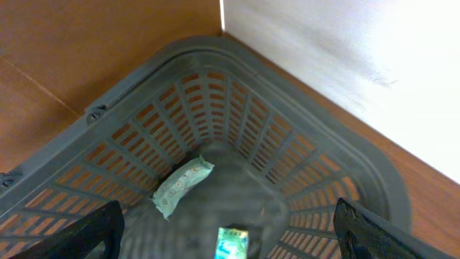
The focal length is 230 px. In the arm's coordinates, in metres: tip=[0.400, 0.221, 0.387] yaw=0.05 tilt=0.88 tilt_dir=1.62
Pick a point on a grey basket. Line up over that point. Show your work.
Grey basket: at (203, 96)
Going straight down, the gripper lands at: (227, 230)
Gap right in the image ≈ -0.037 m
Gap up in the image ≈ 0.175 m
Image right, in the arm's axes = (cos(yaw), sin(yaw)) = (cos(0.05), sin(0.05)) = (0.999, 0.050)
Image up, in the arm's axes = (-sin(yaw), cos(yaw)) = (-0.050, 0.999)
Move = gap right · image right + gap up · image up = -0.037 · (0.999, 0.050) + 0.175 · (-0.050, 0.999) = (-0.046, 0.173) m
Goal = tip + move = (0.400, 0.221) + (-0.046, 0.173) = (0.354, 0.394) m
Distance to move = √((-0.046)² + 0.173²) = 0.179 m
Lined up before the move (within 0.02 m)? 0.179 ≥ 0.02, so no
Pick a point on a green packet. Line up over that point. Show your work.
Green packet: at (232, 237)
Going straight down, the gripper lands at: (227, 230)
Gap right in the image ≈ 0.008 m
Gap up in the image ≈ -0.011 m
Image right, in the arm's axes = (cos(yaw), sin(yaw)) = (cos(0.05), sin(0.05)) = (0.999, 0.050)
Image up, in the arm's axes = (-sin(yaw), cos(yaw)) = (-0.050, 0.999)
Move = gap right · image right + gap up · image up = 0.008 · (0.999, 0.050) + (-0.011) · (-0.050, 0.999) = (0.009, -0.011) m
Goal = tip + move = (0.400, 0.221) + (0.009, -0.011) = (0.409, 0.210) m
Distance to move = √(0.009² + (-0.011)²) = 0.014 m
Lined up before the move (within 0.02 m)? 0.014 < 0.02, so yes
